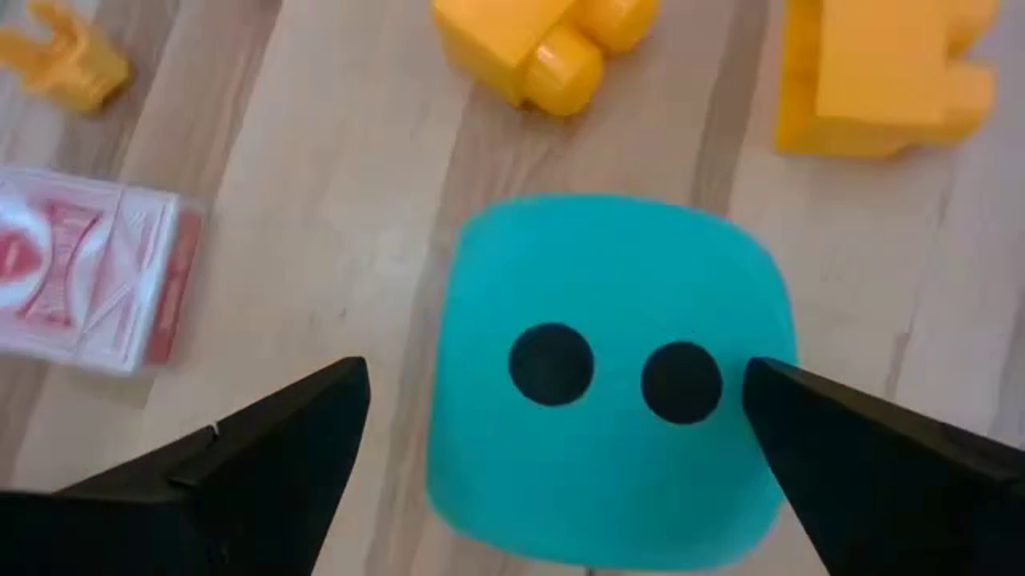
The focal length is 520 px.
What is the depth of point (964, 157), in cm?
18.3
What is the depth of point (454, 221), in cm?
19.8
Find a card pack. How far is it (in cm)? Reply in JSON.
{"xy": [95, 263], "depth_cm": 19.0}
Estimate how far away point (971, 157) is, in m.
0.183
